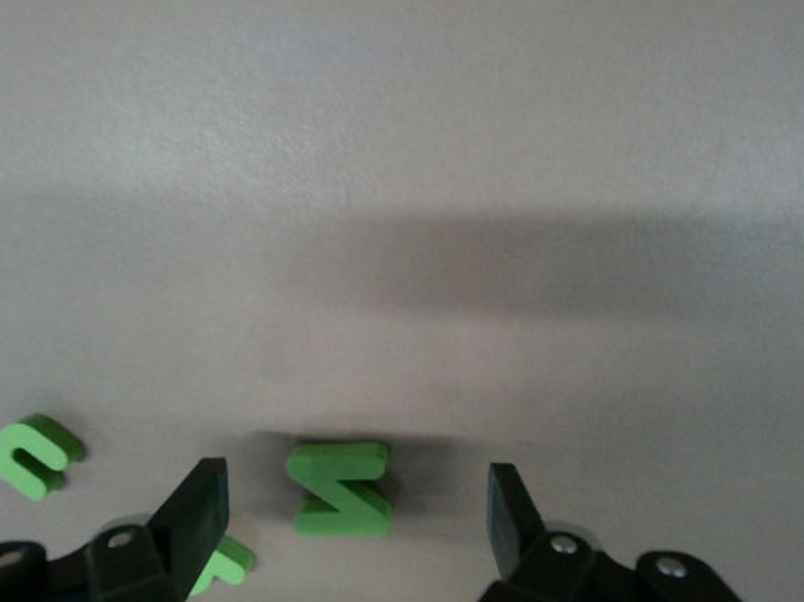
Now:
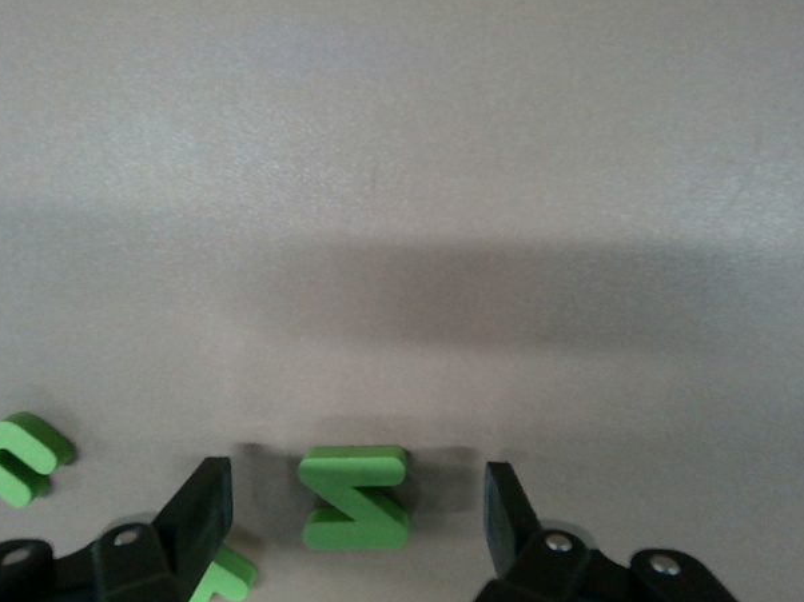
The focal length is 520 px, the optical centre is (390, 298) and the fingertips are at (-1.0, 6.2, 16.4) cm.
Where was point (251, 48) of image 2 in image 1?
[257, 43]
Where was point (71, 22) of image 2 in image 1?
[73, 20]
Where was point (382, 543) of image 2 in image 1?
[366, 532]
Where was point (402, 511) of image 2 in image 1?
[384, 501]
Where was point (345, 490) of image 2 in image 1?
[330, 484]
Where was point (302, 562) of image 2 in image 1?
[294, 548]
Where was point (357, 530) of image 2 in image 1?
[342, 520]
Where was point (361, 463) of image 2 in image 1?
[344, 459]
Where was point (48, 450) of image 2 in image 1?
[60, 449]
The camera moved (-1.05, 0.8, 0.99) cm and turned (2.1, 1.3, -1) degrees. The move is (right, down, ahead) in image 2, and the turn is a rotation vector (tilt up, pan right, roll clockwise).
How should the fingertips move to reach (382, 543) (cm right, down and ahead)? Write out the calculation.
Match in image 1: (366, 532)
Lens distortion: small
Without the rotation = (366, 532) rotated by (-2.1, -1.3, 1) degrees = (349, 555)
Disparity in x = 349 - 382 = -33 px
Pixels from centre = 349 - 390 = -41 px
Depth = (focal length * move right - pixels from centre * move ahead) / disparity = (520 * (-1.05) - (-41) * 0.99) / (-33) = (-546 - (-40.59)) / (-33) = -505.41 / (-33) = 15.3 cm
Right of the camera = (x - centre x) * depth / focal length = (382 - 390) * 15.3 / 520 = -0.2 cm
Down from the camera = (y - centre y) * depth / focal length = (543 - 298) * 15.3 / 520 = 7.2 cm
From the fingertips = (right, down, depth) - fingertips = (-0.2, 7.2, 15.3) - (-1.0, 6.2, 16.4) = (0.8, 1.0, -1.1) cm
Is that point where the fingertips would close? yes
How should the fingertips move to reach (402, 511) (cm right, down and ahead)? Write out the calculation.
Match in image 1: (384, 501)
Lens distortion: small
Without the rotation = (384, 501) rotated by (-2.1, -1.3, 1) degrees = (368, 523)
Disparity in x = 368 - 402 = -34 px
Pixels from centre = 368 - 390 = -22 px
Depth = (focal length * move right - pixels from centre * move ahead) / disparity = (520 * (-1.05) - (-22) * 0.99) / (-34) = (-546 - (-21.78)) / (-34) = -524.22 / (-34) = 15.4 cm
Right of the camera = (x - centre x) * depth / focal length = (402 - 390) * 15.4 / 520 = 0.4 cm
Down from the camera = (y - centre y) * depth / focal length = (511 - 298) * 15.4 / 520 = 6.3 cm
From the fingertips = (right, down, depth) - fingertips = (0.4, 6.3, 15.4) - (-1.0, 6.2, 16.4) = (1.4, 0.1, -1.0) cm
Is that point where the fingertips would close? yes
